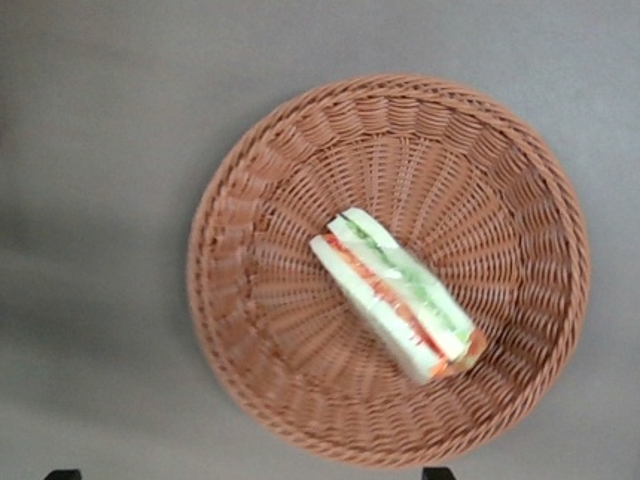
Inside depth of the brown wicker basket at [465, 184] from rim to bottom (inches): 1.6
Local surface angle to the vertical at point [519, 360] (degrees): 33
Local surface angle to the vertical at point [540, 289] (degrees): 28
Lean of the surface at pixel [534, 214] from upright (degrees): 27
